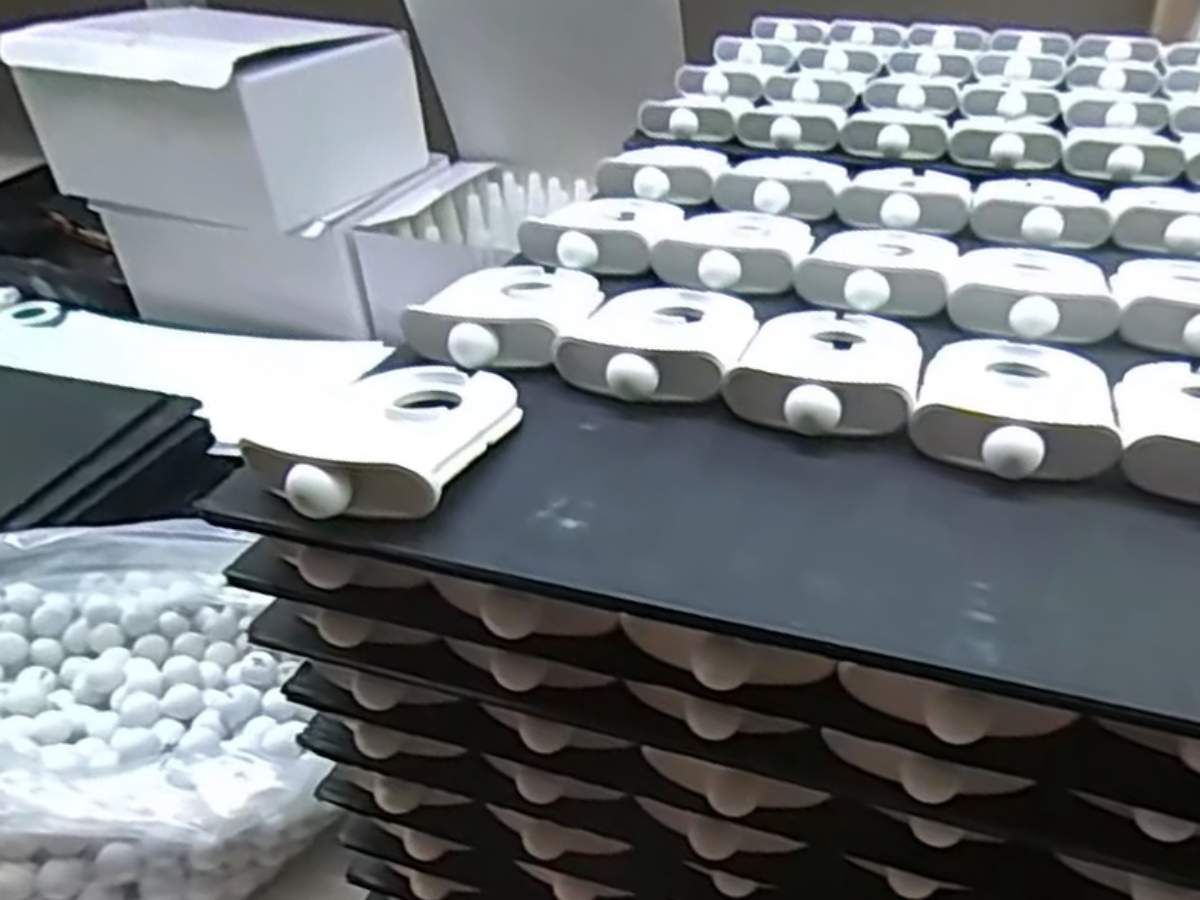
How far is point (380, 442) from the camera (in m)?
0.273
